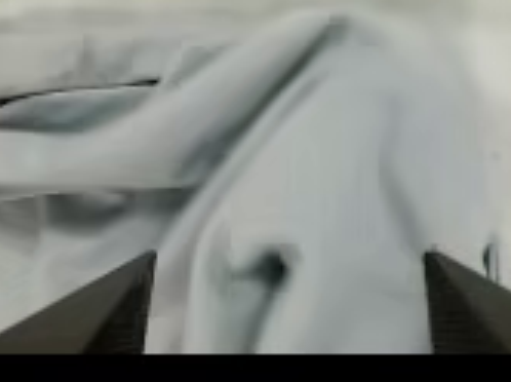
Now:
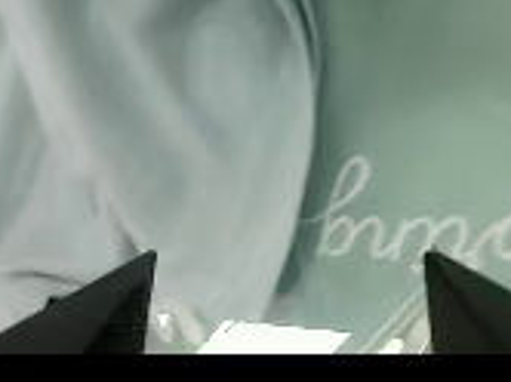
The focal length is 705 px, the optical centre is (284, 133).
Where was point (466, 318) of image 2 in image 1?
on the gripper
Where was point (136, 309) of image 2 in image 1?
on the gripper
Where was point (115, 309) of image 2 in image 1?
on the gripper
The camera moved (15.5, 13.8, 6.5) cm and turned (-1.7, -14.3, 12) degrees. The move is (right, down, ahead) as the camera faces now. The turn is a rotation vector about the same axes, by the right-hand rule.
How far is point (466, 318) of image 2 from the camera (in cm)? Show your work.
In image 1: it moves with the camera, so can't triangulate
Depth ≈ 16.4 cm
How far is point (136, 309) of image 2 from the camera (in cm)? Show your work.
In image 1: it moves with the camera, so can't triangulate
Depth ≈ 17.5 cm
